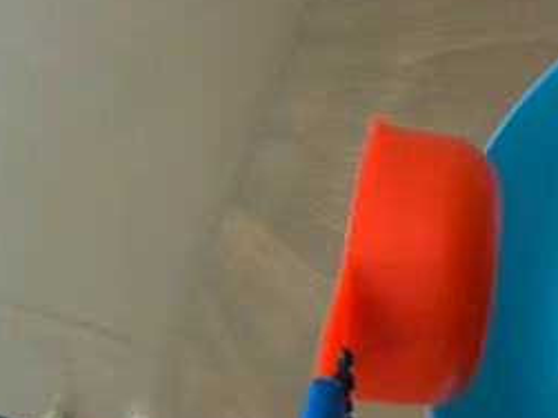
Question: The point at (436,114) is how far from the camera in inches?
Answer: 21.6

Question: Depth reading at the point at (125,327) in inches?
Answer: 39.2

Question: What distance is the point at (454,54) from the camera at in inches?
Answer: 22.1

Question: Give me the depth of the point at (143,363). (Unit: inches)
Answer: 39.8

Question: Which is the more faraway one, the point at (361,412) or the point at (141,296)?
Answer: point at (141,296)

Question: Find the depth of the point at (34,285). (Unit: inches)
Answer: 37.6

